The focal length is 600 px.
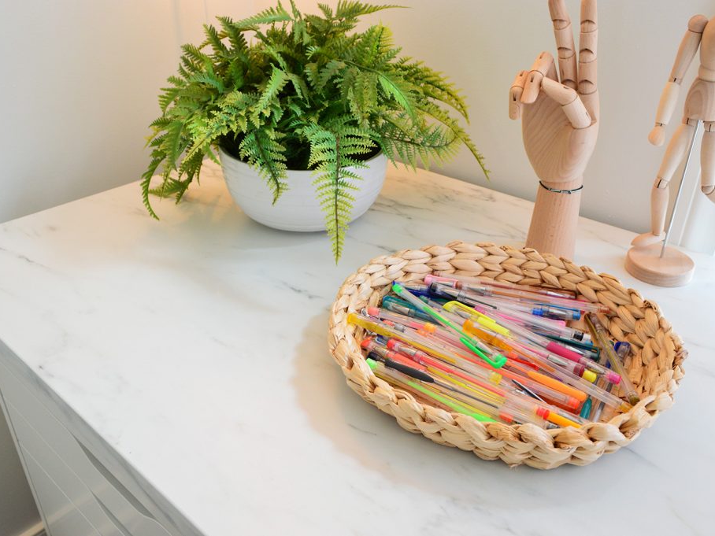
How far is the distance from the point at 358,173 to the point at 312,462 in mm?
380

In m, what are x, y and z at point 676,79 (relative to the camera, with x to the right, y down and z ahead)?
(0.32, -0.19, 0.60)

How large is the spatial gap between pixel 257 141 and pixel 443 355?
1.04 ft

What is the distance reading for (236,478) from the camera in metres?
0.48

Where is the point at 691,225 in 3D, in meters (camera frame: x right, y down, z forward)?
(0.43, -0.05, 0.78)

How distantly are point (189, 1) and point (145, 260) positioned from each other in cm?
58

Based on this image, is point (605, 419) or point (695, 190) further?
point (695, 190)

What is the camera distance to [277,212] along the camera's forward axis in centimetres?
76

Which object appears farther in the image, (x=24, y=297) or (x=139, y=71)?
(x=139, y=71)

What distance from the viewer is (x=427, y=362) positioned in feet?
1.84

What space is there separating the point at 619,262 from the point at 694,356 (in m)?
0.18

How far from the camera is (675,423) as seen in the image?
533mm

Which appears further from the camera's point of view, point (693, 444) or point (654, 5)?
point (654, 5)

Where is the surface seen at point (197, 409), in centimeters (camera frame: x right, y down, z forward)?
(-15, 13, 54)

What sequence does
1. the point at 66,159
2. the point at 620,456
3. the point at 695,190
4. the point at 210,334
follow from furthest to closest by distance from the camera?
the point at 66,159 > the point at 695,190 > the point at 210,334 > the point at 620,456

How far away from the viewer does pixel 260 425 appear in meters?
0.53

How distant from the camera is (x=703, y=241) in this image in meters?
0.78

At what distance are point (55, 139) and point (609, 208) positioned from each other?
879mm

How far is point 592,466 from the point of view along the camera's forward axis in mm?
492

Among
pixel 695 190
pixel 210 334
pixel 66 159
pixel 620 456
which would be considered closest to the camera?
pixel 620 456

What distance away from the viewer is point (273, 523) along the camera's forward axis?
447 mm

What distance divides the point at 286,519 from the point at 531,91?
42 centimetres

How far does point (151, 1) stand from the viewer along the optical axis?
3.39ft
